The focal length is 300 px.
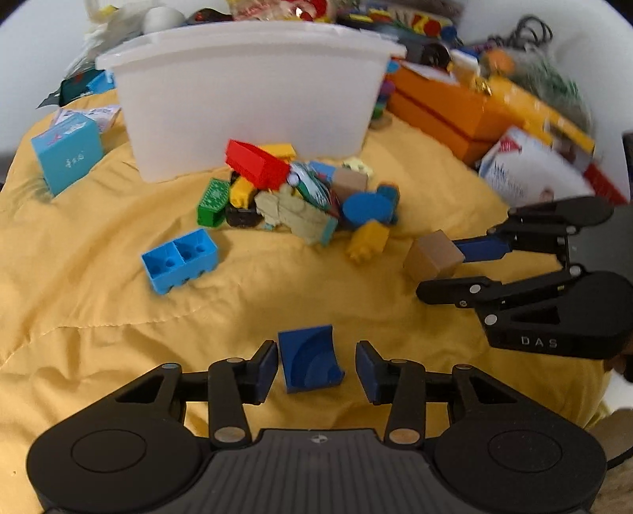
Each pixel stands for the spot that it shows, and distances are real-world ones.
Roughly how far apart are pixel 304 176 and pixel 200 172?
116mm

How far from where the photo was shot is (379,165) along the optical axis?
0.301m

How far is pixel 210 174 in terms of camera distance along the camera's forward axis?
0.259 meters

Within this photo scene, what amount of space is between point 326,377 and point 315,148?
0.758 feet

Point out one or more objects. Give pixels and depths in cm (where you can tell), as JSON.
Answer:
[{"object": "light blue brick", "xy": [180, 259], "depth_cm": 17.9}, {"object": "white bin", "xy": [245, 102], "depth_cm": 21.7}, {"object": "white carton", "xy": [530, 174], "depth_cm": 26.1}, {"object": "light blue box", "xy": [65, 152]}, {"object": "dark blue curved block", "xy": [310, 361], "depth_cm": 15.0}]

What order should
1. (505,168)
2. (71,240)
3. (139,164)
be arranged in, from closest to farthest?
(71,240) < (139,164) < (505,168)

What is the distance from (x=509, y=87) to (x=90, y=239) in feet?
1.969

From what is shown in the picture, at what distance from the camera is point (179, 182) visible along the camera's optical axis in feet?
0.808

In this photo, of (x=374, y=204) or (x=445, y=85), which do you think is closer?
(x=374, y=204)

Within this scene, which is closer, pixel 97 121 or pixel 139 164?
pixel 139 164

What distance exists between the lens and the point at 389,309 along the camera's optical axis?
0.198m

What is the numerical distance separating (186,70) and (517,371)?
1.124ft

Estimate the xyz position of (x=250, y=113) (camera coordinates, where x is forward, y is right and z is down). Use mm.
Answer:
(227, -58, -149)

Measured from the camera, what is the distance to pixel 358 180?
241 mm

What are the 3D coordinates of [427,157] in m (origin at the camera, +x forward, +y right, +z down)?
(0.332, 0.141, -0.157)

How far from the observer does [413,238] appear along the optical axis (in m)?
0.242

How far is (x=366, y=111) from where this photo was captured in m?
0.264

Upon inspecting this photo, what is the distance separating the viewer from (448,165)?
0.320 meters
